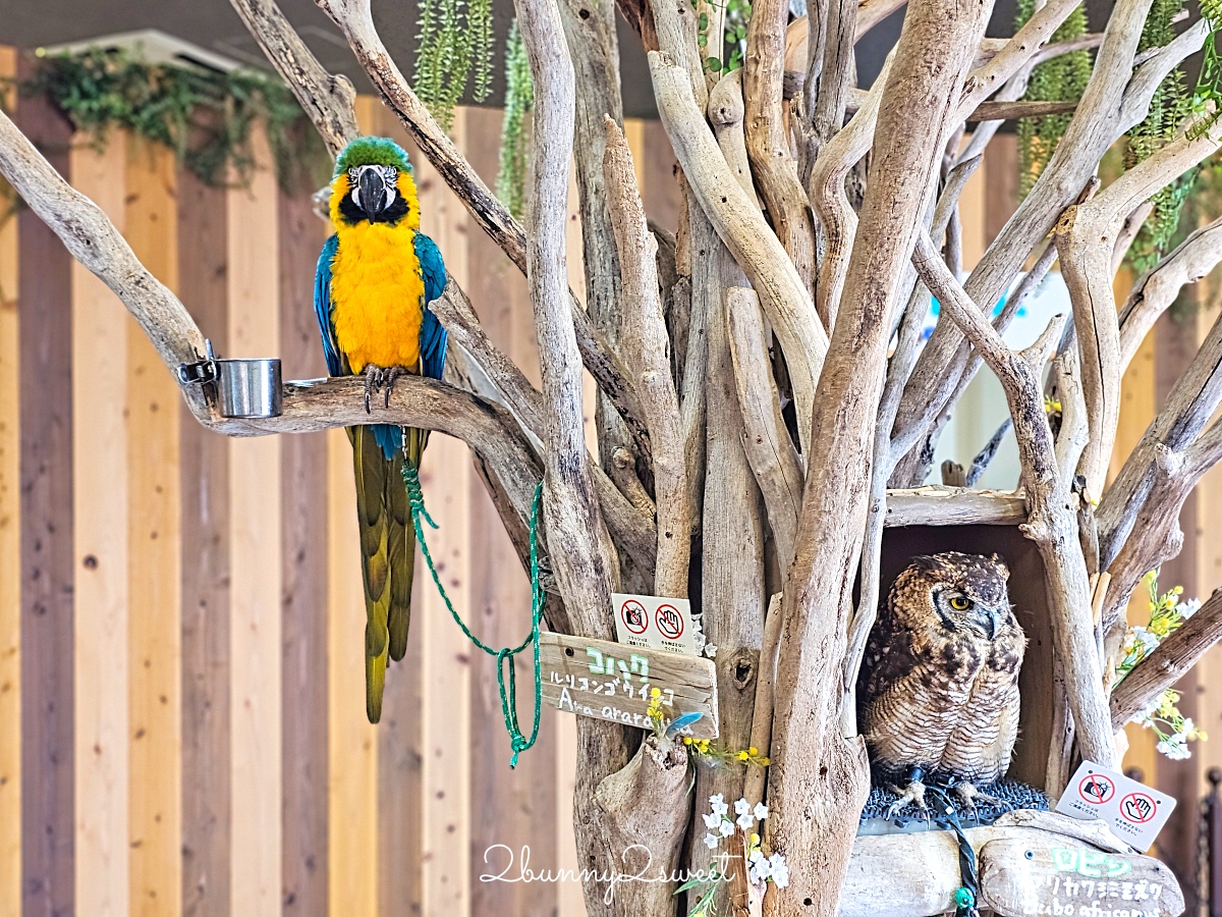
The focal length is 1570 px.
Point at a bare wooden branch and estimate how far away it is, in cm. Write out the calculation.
Pixel: (1041, 507)
Edge pixels: (928, 236), (1111, 764)
Apparent span = sqrt((1111 - 928)^2 + (764 - 236)^2) = 559 px
Actual span: about 74.0 cm
Distance = focal length * actual span / apparent span = 1570 * 74.0 / 559 = 207.8 cm
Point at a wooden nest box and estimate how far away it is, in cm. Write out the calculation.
Pixel: (1025, 587)
Edge pixels: (937, 487), (1045, 788)
Apparent span = sqrt((1045 - 937)^2 + (788 - 487)^2) = 320 px
Actual span: about 44.5 cm
Distance = focal length * actual span / apparent span = 1570 * 44.5 / 320 = 218.3 cm
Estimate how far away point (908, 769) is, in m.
2.123
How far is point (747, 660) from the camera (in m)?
2.008
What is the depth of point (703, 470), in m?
2.064
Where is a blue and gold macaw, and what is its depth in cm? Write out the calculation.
Pixel: (383, 347)
Edge pixels: (373, 137), (378, 719)
Apparent span = sqrt((378 - 373)^2 + (719 - 137)^2) = 582 px
Actual span: about 89.1 cm
Distance = focal length * actual span / apparent span = 1570 * 89.1 / 582 = 240.4 cm
